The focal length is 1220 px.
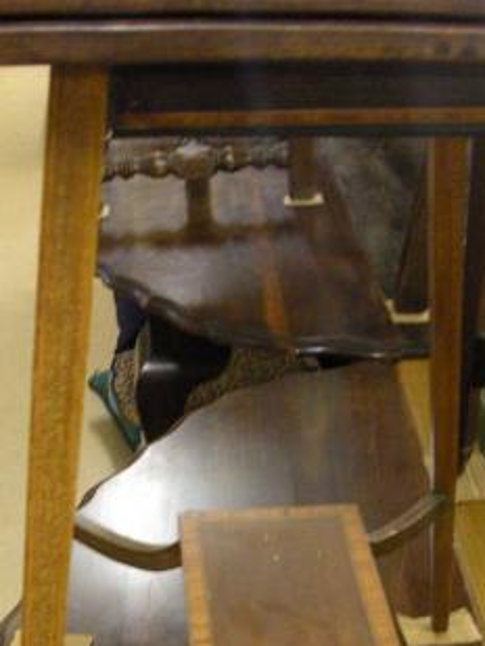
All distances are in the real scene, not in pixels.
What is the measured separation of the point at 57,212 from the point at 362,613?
1.46 ft

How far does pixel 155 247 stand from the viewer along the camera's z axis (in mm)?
2133

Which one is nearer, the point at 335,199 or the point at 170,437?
the point at 170,437

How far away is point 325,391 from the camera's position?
6.15ft

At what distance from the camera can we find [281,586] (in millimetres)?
1008

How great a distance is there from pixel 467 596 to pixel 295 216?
0.99 meters

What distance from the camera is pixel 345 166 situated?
2593 mm

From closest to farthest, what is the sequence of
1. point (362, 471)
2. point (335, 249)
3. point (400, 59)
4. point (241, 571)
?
1. point (400, 59)
2. point (241, 571)
3. point (362, 471)
4. point (335, 249)

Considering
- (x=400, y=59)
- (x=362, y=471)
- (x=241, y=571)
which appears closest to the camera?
(x=400, y=59)

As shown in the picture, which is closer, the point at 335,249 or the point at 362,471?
the point at 362,471

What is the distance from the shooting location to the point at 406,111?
2.35 ft

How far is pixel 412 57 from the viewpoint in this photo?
650 millimetres

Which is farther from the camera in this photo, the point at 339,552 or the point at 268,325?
the point at 268,325

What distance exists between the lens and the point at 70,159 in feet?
2.26

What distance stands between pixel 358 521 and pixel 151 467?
61cm

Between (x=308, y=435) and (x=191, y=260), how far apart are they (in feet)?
1.49

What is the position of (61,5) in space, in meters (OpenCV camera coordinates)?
(-0.09, -0.15, 0.63)

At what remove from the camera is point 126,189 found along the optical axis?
94.5 inches

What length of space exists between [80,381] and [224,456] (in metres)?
1.01

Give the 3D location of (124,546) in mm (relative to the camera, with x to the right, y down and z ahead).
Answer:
(-122, 230, 1244)

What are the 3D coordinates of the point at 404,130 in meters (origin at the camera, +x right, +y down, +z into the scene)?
(0.10, -0.11, 0.74)

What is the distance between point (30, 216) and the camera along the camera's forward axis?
136 inches

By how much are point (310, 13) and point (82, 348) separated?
23cm
